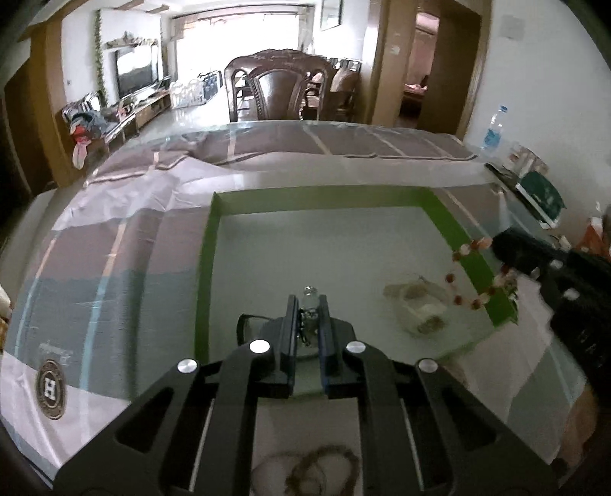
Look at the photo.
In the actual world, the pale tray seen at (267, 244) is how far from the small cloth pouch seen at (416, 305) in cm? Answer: About 17.9 cm.
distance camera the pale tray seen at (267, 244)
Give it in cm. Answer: About 27.6 cm.
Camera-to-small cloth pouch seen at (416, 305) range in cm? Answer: About 20.4 cm.
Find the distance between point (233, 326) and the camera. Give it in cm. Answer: About 18.6 cm.
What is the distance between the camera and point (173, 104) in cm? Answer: About 344.0 cm.
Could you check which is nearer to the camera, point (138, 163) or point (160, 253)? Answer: Point (160, 253).
